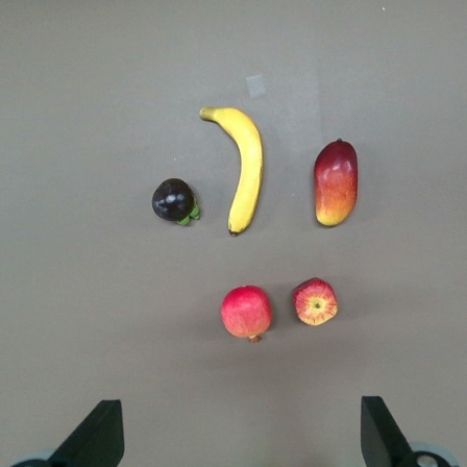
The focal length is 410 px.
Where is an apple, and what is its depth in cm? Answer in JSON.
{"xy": [314, 299], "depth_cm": 58.1}
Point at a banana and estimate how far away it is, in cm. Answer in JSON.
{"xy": [232, 120], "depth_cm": 58.3}
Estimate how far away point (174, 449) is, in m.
0.684
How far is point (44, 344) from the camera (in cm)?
65.6
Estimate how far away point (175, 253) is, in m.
0.636
